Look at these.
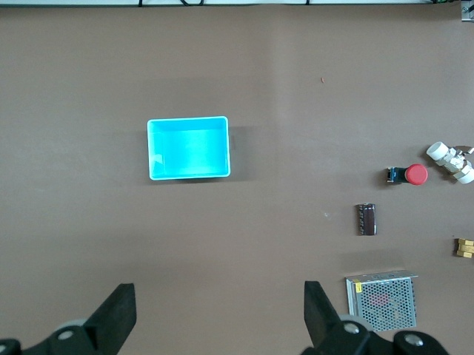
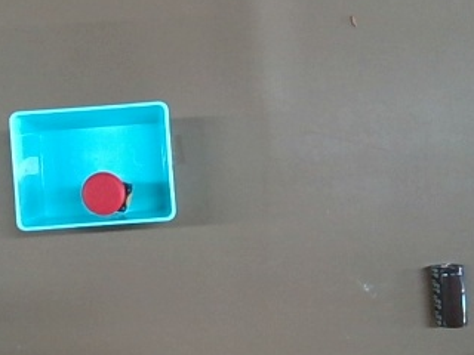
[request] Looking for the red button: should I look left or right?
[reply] left
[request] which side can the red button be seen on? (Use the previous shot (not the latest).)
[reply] right
